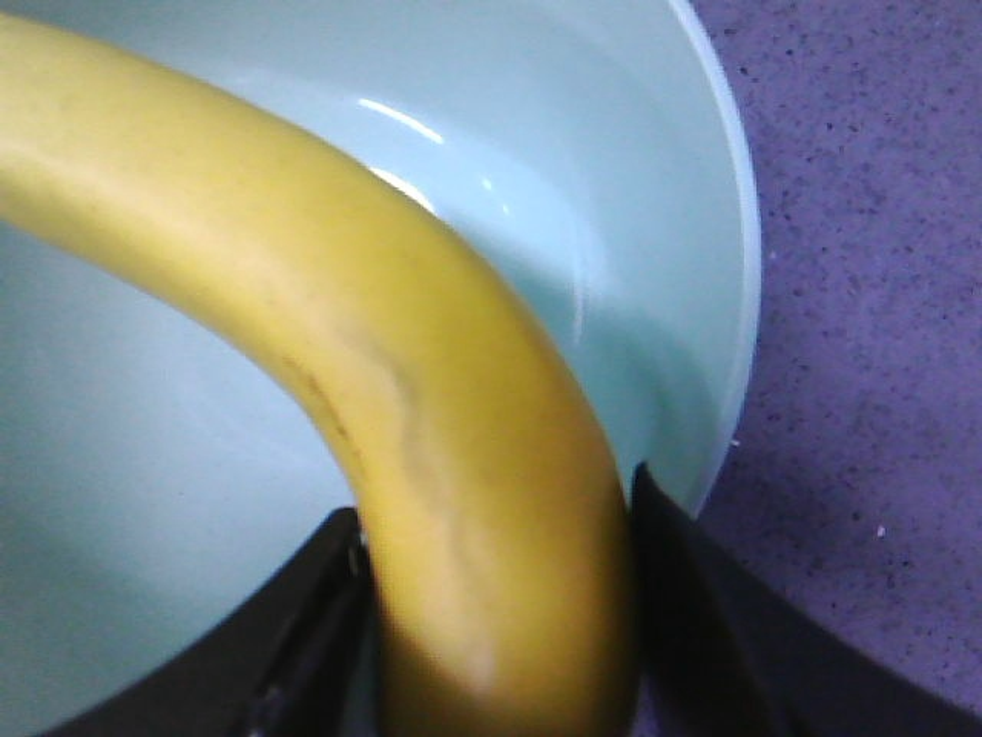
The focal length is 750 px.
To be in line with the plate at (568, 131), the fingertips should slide 17 mm right.
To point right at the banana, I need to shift 6 mm left and 26 mm up.
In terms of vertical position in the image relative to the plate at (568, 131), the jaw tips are further down.
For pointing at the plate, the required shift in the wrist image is up.
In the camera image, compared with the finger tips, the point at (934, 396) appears higher.
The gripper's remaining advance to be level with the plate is 103 mm.
